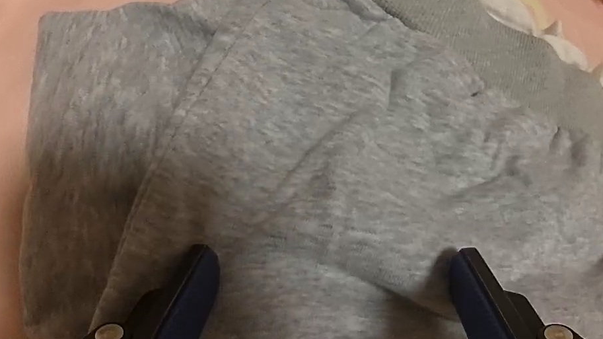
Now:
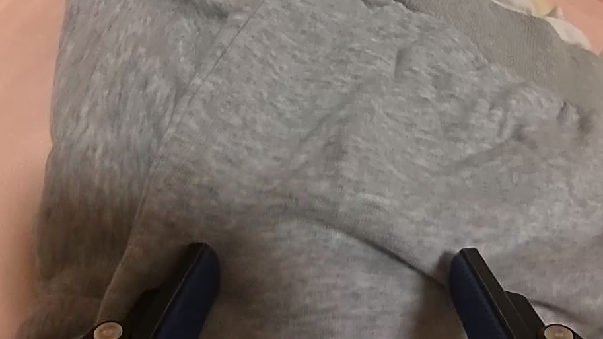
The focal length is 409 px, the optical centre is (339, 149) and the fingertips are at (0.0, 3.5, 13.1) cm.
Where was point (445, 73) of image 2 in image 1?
[440, 100]
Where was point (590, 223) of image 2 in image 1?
[577, 258]
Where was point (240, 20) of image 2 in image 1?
[227, 42]
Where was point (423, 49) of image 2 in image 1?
[418, 74]
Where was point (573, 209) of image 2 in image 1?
[562, 245]
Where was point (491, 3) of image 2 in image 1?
[488, 18]
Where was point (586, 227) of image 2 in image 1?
[574, 263]
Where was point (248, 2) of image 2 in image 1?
[235, 20]
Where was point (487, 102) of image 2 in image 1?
[482, 132]
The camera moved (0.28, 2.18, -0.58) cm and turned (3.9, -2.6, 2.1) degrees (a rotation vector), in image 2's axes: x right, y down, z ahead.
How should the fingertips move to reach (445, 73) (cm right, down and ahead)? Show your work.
Match in image 1: (440, 100)
Lens distortion: small
Corrected for the turn = (440, 100) rotated by (-3.9, 2.6, -2.1) degrees = (458, 124)
Shift in y = 124 - 73 = 51 px
Pixels from centre = 124 - 149 = -25 px
Depth = (focal length * move down - pixels from centre * move ahead) / shift = (409 * 2.18 - (-25) * (-0.58)) / 51 = (891.62 - 14.5) / 51 = 877.12 / 51 = 17.2 cm
Right of the camera: about 4.6 cm
Down from the camera: about -3.4 cm
Offset = (right, down, depth) - fingertips = (4.6, -3.4, 17.2) - (0.0, 3.5, 13.1) = (4.6, -6.9, 4.1) cm
Between the fingers? no
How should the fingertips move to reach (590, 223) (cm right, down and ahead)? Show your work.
Match in image 1: (577, 258)
Lens distortion: too large to triangulate
Depth by eye: about 13.7 cm
Right of the camera: about 9.9 cm
Down from the camera: about 2.9 cm
Offset = (right, down, depth) - fingertips = (9.9, 2.9, 13.7) - (0.0, 3.5, 13.1) = (9.9, -0.6, 0.6) cm
Between the fingers? no
